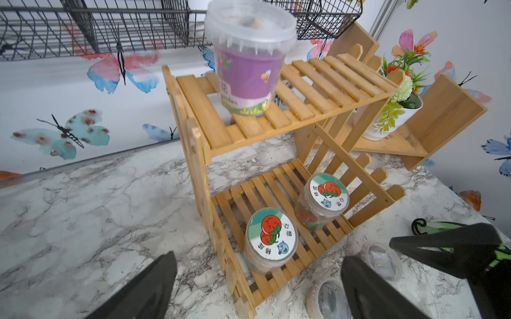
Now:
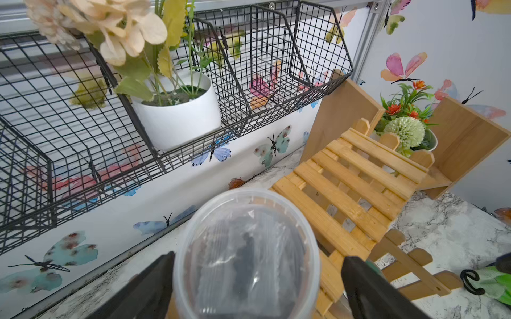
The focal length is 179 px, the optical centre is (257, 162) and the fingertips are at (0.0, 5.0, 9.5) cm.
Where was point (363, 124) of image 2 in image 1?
[357, 49]
